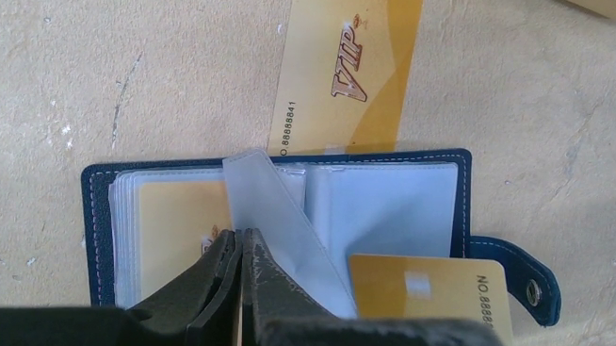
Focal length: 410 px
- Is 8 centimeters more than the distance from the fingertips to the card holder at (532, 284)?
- no
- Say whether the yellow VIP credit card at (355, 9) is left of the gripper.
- no
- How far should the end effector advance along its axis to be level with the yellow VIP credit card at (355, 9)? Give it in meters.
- That'd be 0.073 meters.
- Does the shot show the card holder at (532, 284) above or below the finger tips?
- The card holder at (532, 284) appears below the finger tips in the shot.
